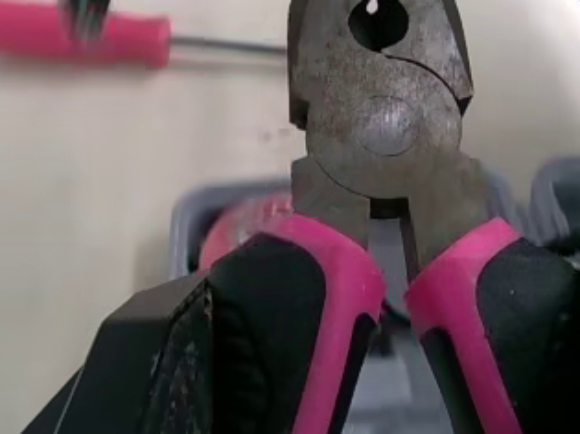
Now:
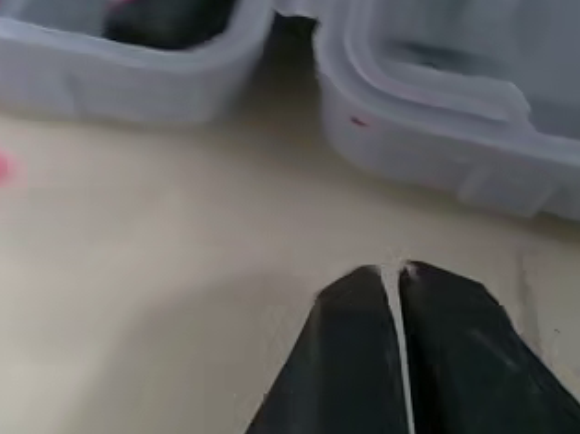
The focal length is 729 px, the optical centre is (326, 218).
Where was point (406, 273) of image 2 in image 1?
on the gripper
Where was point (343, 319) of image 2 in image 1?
on the gripper
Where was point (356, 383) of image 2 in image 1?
on the gripper
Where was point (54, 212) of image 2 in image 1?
out of view
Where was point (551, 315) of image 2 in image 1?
out of view
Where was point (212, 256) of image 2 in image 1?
out of view
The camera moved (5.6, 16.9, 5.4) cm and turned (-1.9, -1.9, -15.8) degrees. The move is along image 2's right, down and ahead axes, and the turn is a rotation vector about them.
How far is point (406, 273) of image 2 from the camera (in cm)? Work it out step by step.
Match in image 1: it moves with the camera, so can't triangulate
Depth: about 9.6 cm
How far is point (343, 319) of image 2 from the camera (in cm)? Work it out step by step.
Match in image 1: it moves with the camera, so can't triangulate
Depth: about 8.0 cm
